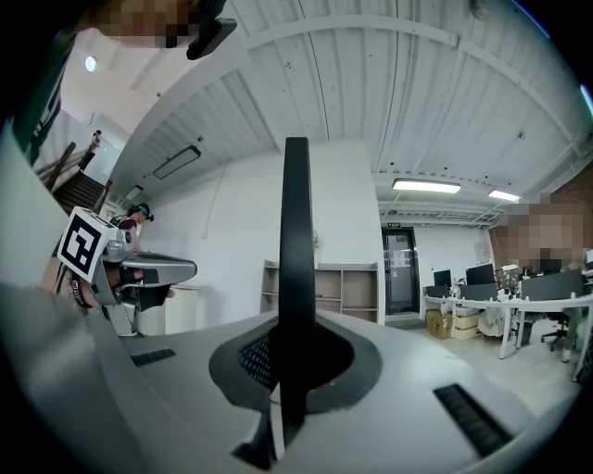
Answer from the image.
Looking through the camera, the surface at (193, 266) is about 17.8 cm away.
